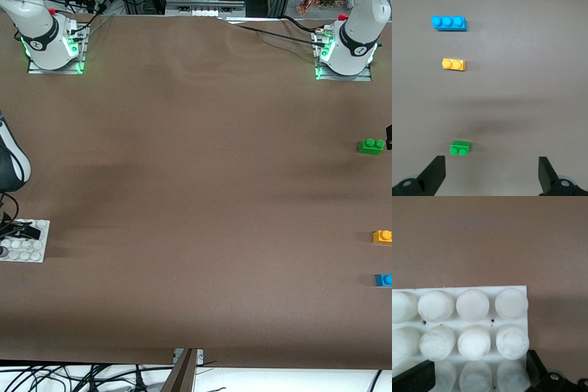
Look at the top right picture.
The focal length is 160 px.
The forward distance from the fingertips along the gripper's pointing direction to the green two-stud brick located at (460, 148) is 14.9 in.
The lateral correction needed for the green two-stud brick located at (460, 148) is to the left.
